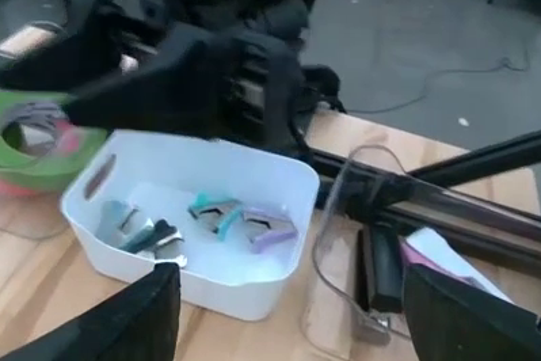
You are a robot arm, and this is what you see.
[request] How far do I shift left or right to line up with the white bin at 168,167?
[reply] 10.1 cm to the left
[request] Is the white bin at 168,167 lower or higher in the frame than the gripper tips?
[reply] higher
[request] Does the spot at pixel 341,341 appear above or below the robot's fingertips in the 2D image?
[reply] below
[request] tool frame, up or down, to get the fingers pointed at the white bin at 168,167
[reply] down
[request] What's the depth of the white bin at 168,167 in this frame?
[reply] 45.3 cm
